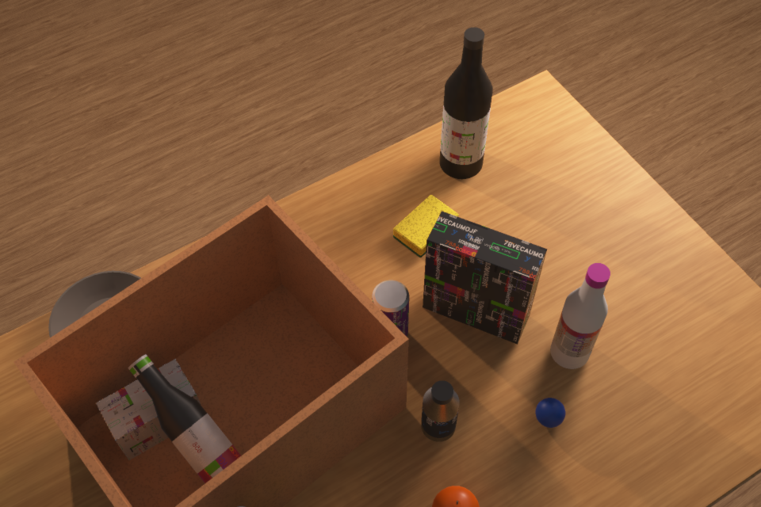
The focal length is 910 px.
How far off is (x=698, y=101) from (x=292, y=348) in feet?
5.848

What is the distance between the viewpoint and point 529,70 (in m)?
2.765

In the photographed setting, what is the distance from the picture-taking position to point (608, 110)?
2.677 meters

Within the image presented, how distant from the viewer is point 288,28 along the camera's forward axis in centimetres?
287.1

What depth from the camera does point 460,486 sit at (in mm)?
1241

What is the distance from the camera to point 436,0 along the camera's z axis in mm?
2935

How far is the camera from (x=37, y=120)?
8.786ft

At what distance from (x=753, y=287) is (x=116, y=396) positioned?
3.244ft

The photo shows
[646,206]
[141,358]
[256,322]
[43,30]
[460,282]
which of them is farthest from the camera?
[43,30]

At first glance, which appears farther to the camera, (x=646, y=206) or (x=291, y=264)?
(x=646, y=206)

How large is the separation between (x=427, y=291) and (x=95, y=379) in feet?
1.637

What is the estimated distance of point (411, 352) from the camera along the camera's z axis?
139.8cm

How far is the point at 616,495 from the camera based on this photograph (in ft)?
4.186

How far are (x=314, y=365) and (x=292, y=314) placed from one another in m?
0.097

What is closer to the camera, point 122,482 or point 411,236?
point 122,482

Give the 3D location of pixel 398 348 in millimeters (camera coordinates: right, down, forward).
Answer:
(23, 120, 1161)

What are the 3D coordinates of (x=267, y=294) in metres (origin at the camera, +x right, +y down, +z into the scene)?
(-0.180, 0.065, 1.453)
